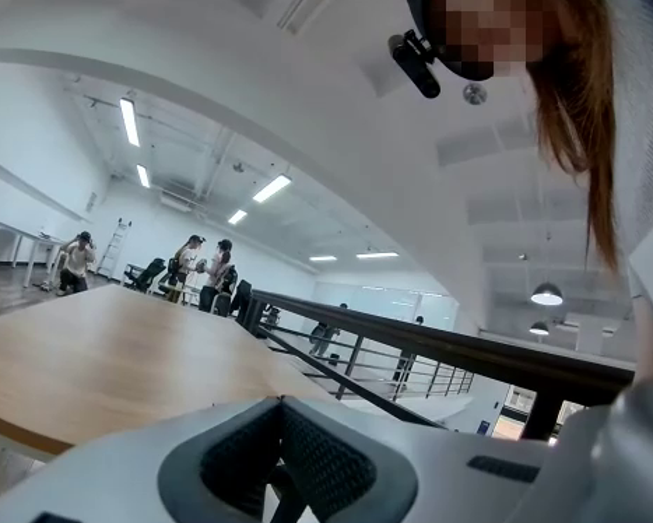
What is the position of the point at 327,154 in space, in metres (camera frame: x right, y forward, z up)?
(0.037, 1.866, 0.962)

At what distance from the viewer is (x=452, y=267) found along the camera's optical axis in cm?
376.0

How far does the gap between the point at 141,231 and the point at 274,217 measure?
361.0 centimetres

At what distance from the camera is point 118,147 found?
10.362ft

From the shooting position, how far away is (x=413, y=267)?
5584 millimetres

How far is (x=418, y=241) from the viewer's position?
2.905 meters

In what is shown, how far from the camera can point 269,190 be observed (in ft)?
11.647

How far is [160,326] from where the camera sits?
0.556 meters

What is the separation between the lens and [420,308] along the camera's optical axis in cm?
519.0

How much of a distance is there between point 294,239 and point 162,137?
4.023 metres

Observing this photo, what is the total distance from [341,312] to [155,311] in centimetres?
82.1

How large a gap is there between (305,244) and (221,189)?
270.5cm

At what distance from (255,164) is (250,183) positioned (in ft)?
2.527

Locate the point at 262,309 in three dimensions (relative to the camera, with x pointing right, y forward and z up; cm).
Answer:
(-40.6, 127.6, -30.5)

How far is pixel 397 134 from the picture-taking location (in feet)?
8.338

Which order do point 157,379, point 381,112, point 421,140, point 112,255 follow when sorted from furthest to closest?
point 112,255, point 421,140, point 381,112, point 157,379

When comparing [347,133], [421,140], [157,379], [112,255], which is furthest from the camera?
[112,255]

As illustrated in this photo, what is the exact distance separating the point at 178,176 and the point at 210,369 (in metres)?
5.892

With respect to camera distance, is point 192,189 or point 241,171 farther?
point 192,189

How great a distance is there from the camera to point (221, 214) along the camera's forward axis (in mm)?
5333

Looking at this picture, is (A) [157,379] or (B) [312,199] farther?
(B) [312,199]

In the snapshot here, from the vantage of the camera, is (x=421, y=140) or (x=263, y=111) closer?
(x=263, y=111)

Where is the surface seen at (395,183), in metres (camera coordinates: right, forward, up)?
(0.814, 2.495, 0.913)
